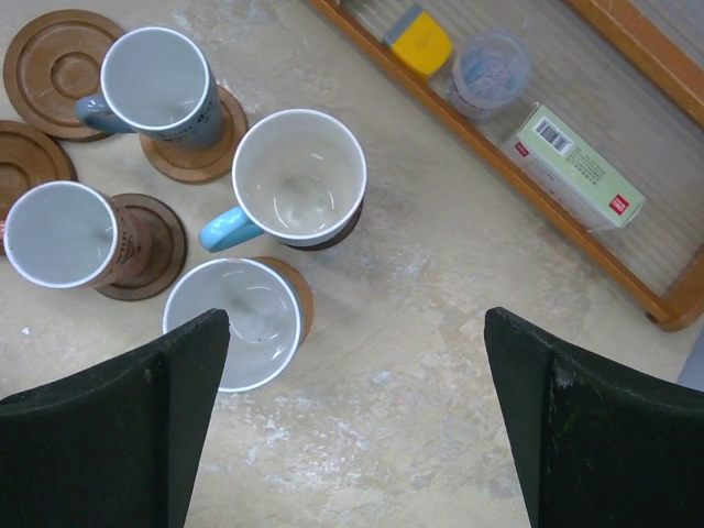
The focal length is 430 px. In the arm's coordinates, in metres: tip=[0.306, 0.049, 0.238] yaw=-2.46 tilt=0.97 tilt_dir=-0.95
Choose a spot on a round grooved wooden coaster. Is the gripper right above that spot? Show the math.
Round grooved wooden coaster: pixel (184, 165)
Where the gripper would land: (336, 308)
Offset right in the picture ≈ -0.128 m
Offset up in the picture ≈ 0.121 m
Picture right, in the arm's axes = (cos(yaw), sin(yaw)) = (cos(-2.46), sin(-2.46)) = (-0.777, -0.630)
Picture up, in the arm's axes = (-sin(yaw), cos(yaw)) = (0.630, -0.777)
Move = offset right × picture right + offset up × picture up = -0.128 × (-0.777, -0.630) + 0.121 × (0.630, -0.777) = (0.176, -0.013) m
Target = tip + move = (0.306, 0.049) + (0.176, -0.013) = (0.482, 0.036) m
Length of the move = √(0.176² + (-0.013)²) = 0.176 m
Lined up (within 0.02 m)? 0.176 ≥ 0.02, so no
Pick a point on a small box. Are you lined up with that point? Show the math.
Small box: pixel (561, 162)
Where the gripper would land: (336, 308)
Offset right in the picture ≈ 0.174 m
Offset up in the picture ≈ 0.113 m
Picture right, in the arm's axes = (cos(yaw), sin(yaw)) = (cos(-2.46), sin(-2.46)) = (-0.777, -0.630)
Picture up, in the arm's axes = (-sin(yaw), cos(yaw)) = (0.630, -0.777)
Move = offset right × picture right + offset up × picture up = 0.174 × (-0.777, -0.630) + 0.113 × (0.630, -0.777) = (-0.064, -0.197) m
Target = tip + move = (0.306, 0.049) + (-0.064, -0.197) = (0.242, -0.148) m
Length of the move = √((-0.064)² + (-0.197)²) = 0.207 m
Lined up (within 0.02 m)? 0.207 ≥ 0.02, so no
